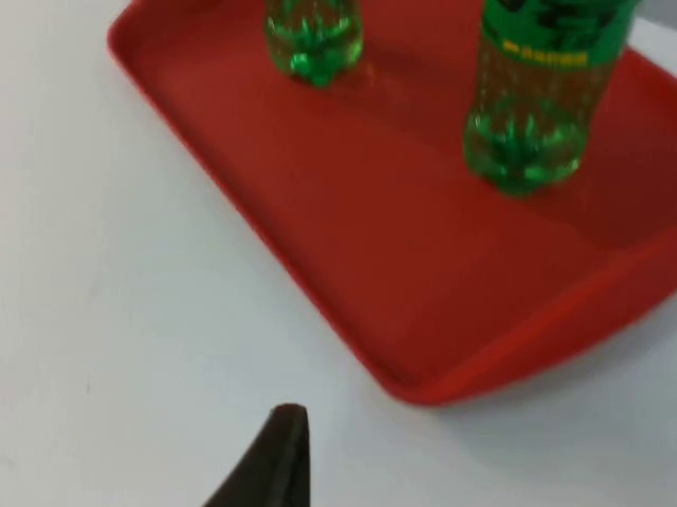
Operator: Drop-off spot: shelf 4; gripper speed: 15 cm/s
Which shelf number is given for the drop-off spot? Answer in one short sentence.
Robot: The drop-off spot is shelf 4.
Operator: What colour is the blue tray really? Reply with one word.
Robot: Red
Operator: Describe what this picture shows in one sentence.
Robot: A red tray holding two green, see-through bottles sits on a pale surface, with a dark gripper tip at the bottom edge.
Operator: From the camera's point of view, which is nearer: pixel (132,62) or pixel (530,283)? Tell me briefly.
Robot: I'd say pixel (530,283).
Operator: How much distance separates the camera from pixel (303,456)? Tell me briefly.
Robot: Close to 9.7 centimetres.
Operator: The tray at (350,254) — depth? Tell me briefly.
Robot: Its depth is about 34.8 centimetres.
